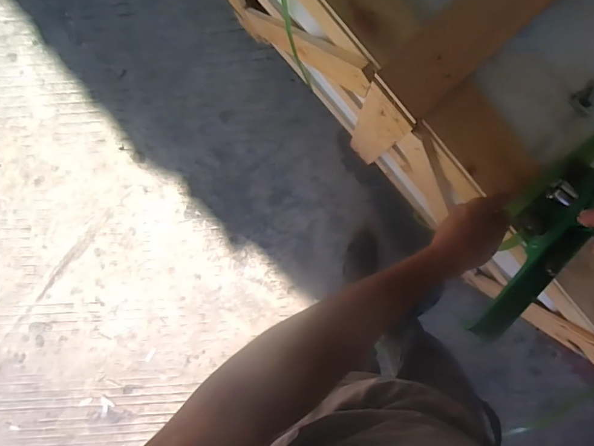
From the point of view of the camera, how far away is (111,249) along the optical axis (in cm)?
147.4

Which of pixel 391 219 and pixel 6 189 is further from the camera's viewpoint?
pixel 6 189

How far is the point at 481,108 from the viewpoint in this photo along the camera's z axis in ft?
1.716

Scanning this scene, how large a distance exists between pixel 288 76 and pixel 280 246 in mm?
535

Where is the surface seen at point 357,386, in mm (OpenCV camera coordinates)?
(72, 188, 478)

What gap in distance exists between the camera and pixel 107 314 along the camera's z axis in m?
1.506

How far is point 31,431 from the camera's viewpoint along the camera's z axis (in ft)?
5.505

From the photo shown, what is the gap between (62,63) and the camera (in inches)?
57.86

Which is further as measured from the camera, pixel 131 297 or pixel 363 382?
pixel 131 297

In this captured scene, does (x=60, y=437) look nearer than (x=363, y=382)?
No

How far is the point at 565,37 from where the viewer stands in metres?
0.519

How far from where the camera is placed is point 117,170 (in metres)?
1.453

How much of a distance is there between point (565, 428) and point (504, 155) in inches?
50.09

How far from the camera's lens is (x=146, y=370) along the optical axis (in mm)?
1544

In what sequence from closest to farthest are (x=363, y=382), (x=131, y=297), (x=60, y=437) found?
1. (x=363, y=382)
2. (x=131, y=297)
3. (x=60, y=437)

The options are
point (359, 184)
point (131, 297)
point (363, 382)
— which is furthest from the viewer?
point (131, 297)

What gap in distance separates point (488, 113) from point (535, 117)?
0.066m

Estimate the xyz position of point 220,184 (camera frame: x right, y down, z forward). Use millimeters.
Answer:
(-232, -122, 1404)

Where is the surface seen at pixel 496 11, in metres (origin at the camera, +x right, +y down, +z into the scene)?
(0.257, -0.270, 0.517)

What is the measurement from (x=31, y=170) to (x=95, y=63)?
0.399m

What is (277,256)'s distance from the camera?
141.5cm

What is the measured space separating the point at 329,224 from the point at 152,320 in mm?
686

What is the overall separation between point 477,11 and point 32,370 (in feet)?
5.850
